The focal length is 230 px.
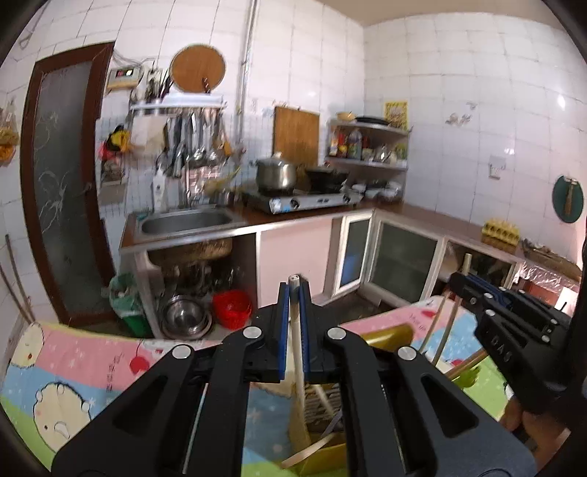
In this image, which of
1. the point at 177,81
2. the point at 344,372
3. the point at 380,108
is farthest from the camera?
the point at 380,108

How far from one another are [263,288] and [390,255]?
3.008ft

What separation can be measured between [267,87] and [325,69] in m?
0.657

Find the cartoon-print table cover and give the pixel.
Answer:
(73, 367)

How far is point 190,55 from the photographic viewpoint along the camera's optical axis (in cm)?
97.8

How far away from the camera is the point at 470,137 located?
4.134 ft

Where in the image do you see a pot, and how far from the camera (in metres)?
(277, 173), 1.218 metres

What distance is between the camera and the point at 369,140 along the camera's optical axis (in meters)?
1.829

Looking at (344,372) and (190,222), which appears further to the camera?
(190,222)

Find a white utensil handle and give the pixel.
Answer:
[296,330]

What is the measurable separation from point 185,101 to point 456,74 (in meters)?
2.078

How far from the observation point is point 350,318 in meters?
1.484

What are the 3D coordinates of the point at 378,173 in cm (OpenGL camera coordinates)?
(81.1, 58.3, -201.9)

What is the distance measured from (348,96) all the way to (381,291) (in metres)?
1.790

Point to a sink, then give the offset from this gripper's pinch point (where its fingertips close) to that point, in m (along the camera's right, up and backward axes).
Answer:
(187, 222), offset (-0.515, 0.090, -0.892)

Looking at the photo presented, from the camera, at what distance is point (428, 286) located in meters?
1.257

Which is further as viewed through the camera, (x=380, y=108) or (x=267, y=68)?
(x=380, y=108)

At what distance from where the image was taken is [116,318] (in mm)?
1161

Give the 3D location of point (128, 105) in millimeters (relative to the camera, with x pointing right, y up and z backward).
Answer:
(-952, 742, -893)

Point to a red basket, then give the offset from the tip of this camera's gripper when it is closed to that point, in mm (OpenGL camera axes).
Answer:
(231,306), offset (-352, -382, -1085)

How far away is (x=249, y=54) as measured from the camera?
118.9cm

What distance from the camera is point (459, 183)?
1443 mm
